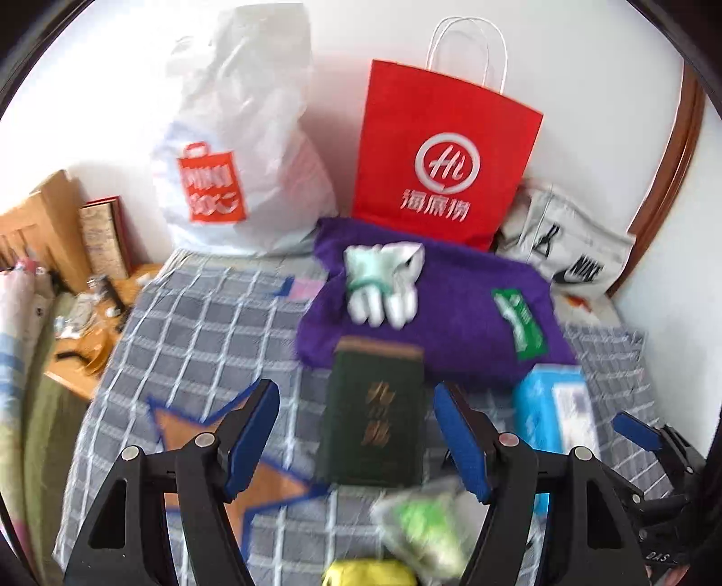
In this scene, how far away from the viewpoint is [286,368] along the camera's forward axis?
27.2 cm

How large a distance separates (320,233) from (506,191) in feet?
0.880

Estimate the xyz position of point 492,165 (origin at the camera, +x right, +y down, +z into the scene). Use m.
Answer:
(0.177, -0.194, 0.295)

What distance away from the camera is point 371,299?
31.7 cm

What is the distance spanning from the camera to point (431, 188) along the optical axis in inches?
13.19

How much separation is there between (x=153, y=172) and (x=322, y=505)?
0.439m

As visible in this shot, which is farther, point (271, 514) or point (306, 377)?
point (306, 377)

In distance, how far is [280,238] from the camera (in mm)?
337

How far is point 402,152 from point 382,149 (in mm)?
25

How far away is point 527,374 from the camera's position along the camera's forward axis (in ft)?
0.863

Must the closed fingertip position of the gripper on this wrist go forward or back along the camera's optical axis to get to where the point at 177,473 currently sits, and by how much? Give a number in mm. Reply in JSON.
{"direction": "back", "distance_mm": 77}

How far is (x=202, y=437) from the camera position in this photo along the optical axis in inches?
2.73

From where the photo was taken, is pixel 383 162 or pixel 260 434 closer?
pixel 260 434

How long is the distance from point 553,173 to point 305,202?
0.475m

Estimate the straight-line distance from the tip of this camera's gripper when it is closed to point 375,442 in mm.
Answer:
79

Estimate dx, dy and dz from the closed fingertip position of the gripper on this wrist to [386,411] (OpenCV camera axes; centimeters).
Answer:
(2.3, 3.9, 6.9)

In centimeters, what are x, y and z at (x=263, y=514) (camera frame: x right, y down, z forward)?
(-7.9, 17.2, 18.2)

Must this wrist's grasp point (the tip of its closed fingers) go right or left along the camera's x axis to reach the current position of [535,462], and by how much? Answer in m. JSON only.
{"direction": "right", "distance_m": 0.051}

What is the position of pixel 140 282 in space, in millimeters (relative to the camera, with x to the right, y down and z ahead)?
(-511, -72, 508)

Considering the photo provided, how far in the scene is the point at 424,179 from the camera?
325 millimetres

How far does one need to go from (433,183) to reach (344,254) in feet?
0.503

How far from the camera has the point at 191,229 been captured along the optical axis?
0.316 metres

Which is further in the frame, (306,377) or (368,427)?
(306,377)

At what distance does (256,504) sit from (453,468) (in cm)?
18.6

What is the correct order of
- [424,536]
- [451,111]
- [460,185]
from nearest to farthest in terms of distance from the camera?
[424,536], [451,111], [460,185]

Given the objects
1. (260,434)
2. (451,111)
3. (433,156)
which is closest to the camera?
(260,434)

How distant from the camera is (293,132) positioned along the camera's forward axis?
0.232 metres
